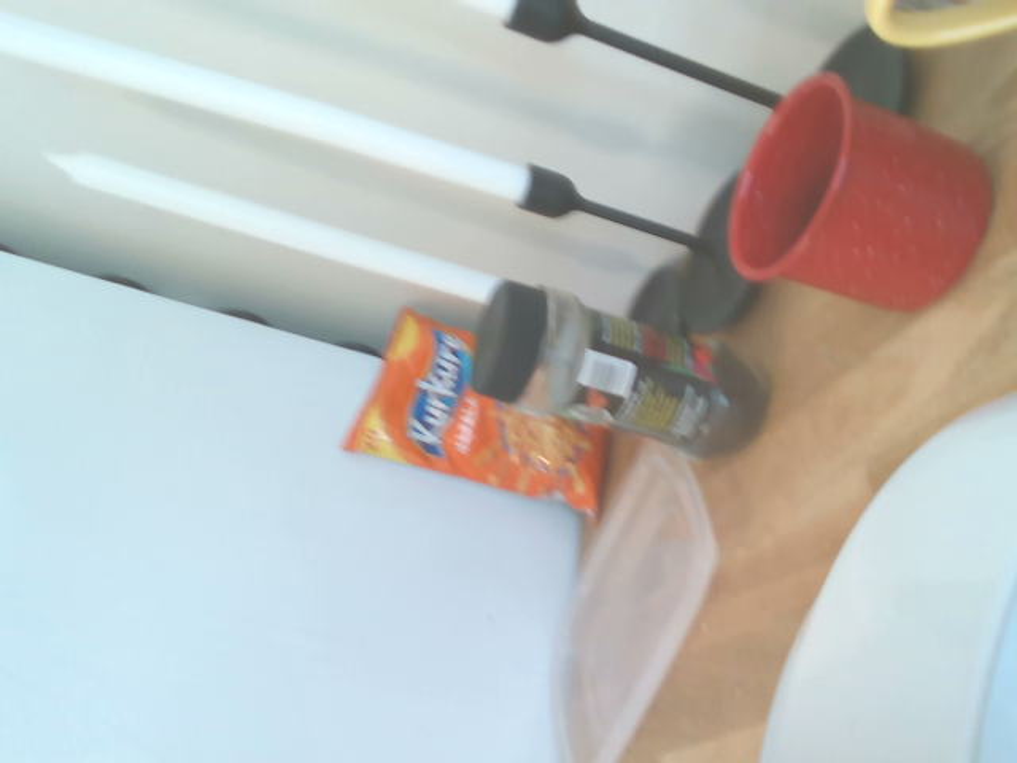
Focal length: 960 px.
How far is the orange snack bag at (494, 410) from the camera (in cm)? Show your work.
Real span ≈ 18.3 cm
Endpoints: (378, 380), (606, 439)
Span in pixels = √((606 − 378)² + (439 − 380)²) = 236 px
Distance from the camera = focal length × real span / span in pixels = 960 × 18.3 / 236 = 74.4 cm
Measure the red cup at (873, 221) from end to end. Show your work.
Real span ≈ 10.9 cm
Endpoints: (751, 154), (964, 271)
Span in pixels = √((964 − 751)² + (271 − 154)²) = 243 px
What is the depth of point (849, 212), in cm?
38.2
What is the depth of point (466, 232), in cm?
74.2
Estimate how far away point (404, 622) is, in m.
0.69
